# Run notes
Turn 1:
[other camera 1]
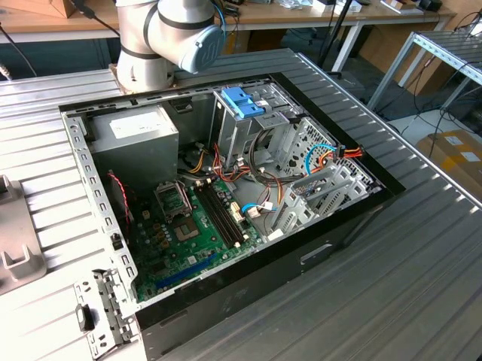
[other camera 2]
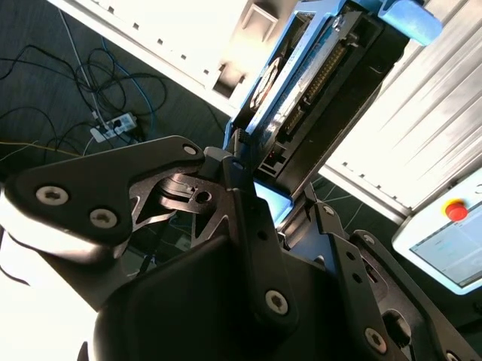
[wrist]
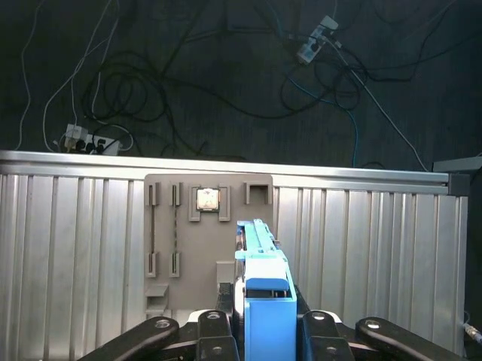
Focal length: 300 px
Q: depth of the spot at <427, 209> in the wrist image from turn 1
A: About 0.51 m
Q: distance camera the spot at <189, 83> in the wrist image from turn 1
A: About 1.32 m
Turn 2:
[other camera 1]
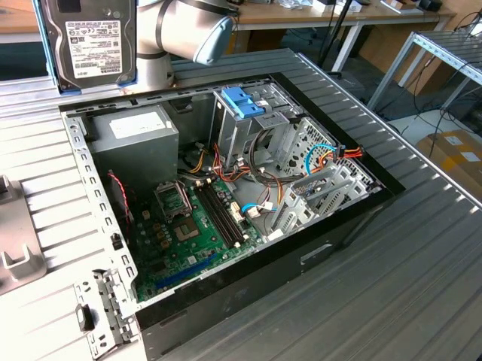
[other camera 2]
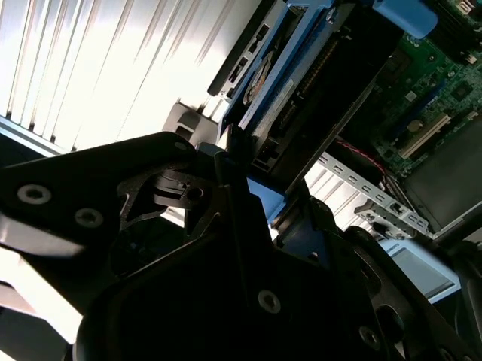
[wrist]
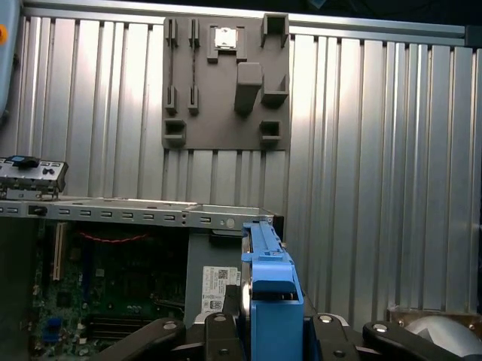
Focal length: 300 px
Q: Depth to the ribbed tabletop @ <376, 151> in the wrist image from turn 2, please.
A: About 0.50 m
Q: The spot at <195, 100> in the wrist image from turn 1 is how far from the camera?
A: About 1.32 m
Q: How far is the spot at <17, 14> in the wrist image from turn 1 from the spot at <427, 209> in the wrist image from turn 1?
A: About 1.74 m
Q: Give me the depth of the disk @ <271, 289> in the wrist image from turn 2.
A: About 0.11 m
